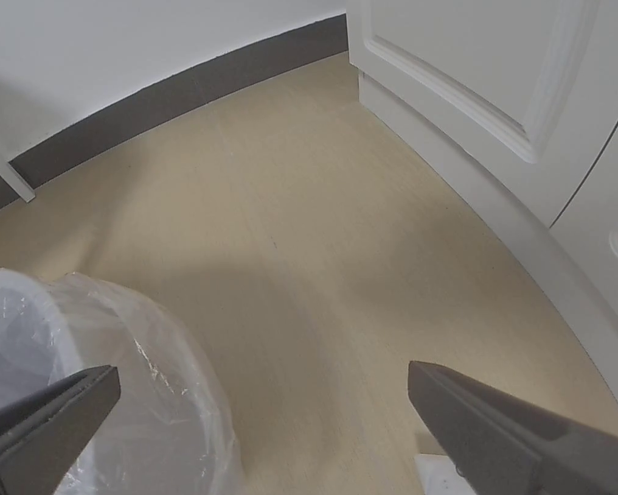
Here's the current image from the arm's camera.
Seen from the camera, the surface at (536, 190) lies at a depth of 280 millimeters.
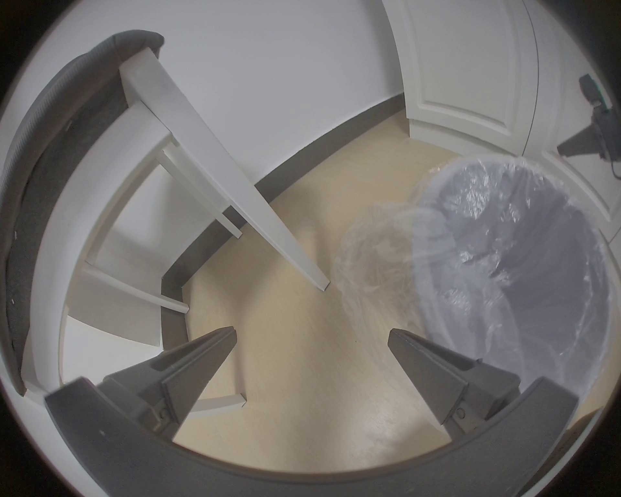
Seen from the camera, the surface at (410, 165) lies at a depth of 451 millimeters.
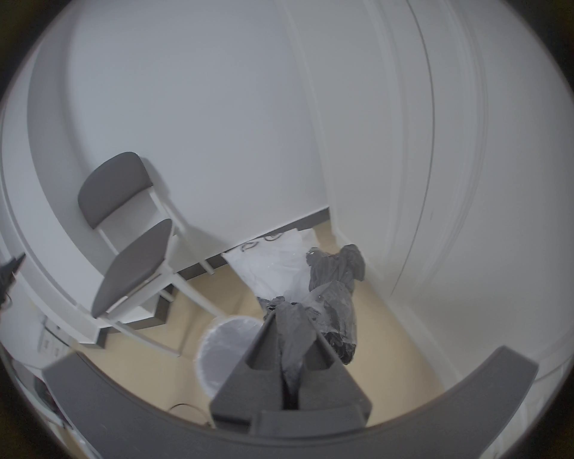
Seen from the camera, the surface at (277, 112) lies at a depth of 568 millimeters.
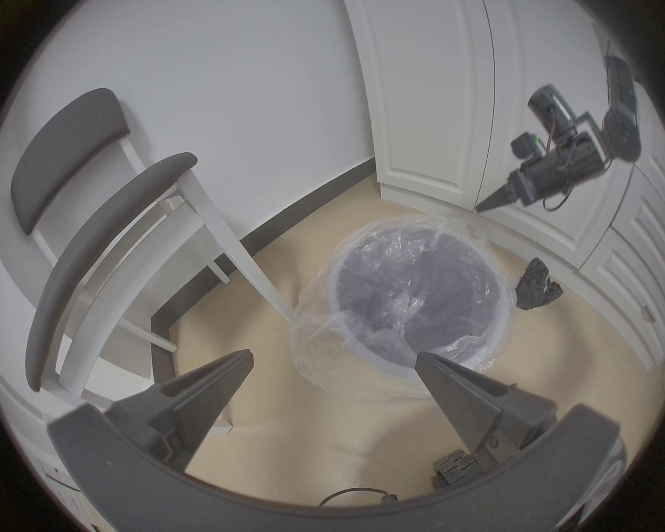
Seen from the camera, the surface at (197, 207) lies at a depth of 188 millimeters.
